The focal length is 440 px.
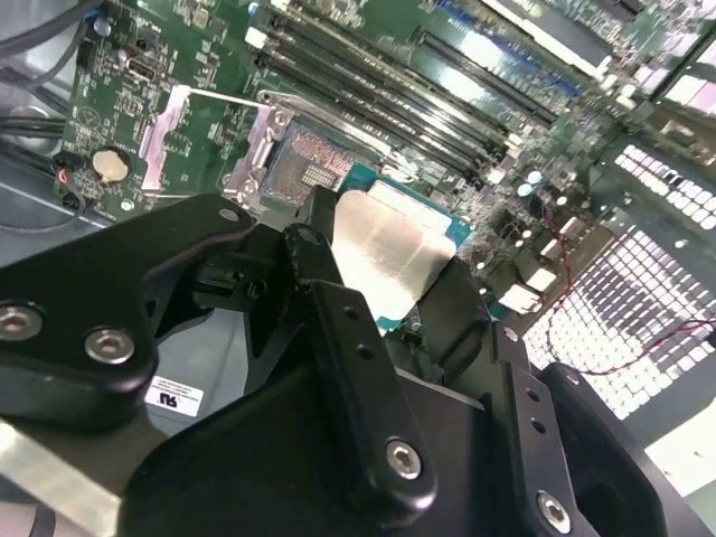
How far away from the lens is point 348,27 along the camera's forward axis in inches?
8.95

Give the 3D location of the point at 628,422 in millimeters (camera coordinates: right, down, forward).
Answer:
(127, 73, 204)

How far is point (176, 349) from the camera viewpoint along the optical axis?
0.792 feet

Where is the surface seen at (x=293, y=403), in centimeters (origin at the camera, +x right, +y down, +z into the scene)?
(-1.0, 2.2, 7.1)

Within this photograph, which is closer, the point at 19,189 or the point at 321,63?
the point at 321,63

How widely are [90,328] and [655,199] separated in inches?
9.71

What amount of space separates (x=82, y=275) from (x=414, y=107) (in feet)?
0.711

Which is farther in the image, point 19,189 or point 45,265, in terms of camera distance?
point 19,189

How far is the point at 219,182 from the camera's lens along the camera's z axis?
0.904 feet

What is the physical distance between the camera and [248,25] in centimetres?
22.8

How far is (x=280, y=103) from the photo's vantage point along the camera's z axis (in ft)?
0.806

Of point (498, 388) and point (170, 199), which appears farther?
point (170, 199)

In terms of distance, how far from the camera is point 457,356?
0.126 m

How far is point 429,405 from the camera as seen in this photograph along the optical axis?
85 mm

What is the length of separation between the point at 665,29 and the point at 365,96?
16.1cm

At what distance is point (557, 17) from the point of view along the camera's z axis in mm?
166

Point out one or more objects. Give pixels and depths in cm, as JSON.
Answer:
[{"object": "socket", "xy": [308, 168], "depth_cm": 26.7}, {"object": "cpu", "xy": [386, 252], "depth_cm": 14.7}]

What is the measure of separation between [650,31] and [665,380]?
0.179 metres
